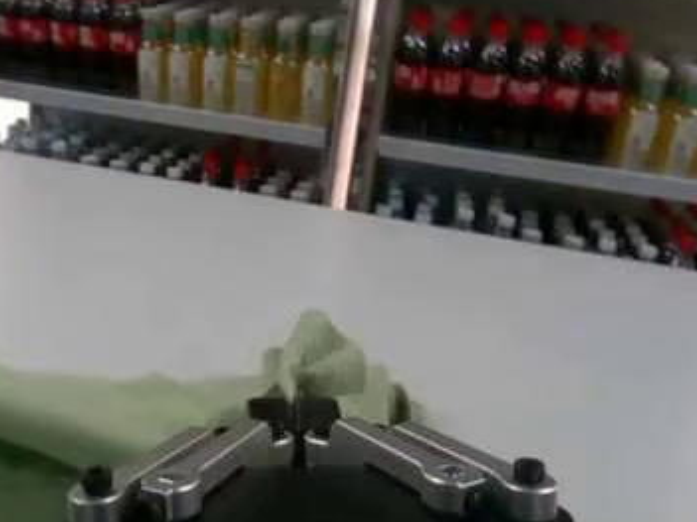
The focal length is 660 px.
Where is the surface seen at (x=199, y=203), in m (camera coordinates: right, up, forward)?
(-0.147, 0.056, 0.634)

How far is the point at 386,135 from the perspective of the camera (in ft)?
4.401

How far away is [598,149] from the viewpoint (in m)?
1.330

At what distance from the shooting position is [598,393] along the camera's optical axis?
0.428 meters

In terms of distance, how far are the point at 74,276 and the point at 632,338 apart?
1.345 ft

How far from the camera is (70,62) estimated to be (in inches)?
55.62

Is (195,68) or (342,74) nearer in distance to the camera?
(342,74)

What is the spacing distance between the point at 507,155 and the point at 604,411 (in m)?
0.953

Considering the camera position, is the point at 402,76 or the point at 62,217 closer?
the point at 62,217

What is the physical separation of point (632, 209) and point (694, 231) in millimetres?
162

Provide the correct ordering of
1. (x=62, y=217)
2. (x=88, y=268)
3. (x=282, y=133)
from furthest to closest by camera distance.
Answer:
1. (x=282, y=133)
2. (x=62, y=217)
3. (x=88, y=268)

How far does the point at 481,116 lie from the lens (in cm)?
132.9

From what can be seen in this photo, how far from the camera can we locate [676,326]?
0.531 meters

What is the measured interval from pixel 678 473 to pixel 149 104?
1253mm

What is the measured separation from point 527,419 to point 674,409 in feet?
0.332

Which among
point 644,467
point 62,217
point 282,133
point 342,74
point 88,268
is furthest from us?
point 282,133

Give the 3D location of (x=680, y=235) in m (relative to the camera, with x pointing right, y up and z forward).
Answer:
(0.650, 0.051, 1.380)

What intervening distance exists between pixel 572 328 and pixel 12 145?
1416mm

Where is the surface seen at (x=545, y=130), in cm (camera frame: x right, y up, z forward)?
(37.5, 25.3, 132.4)

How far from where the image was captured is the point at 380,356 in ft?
1.400

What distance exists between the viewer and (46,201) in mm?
587

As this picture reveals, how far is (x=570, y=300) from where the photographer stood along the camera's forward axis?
21.52 inches

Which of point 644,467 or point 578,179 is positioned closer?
point 644,467
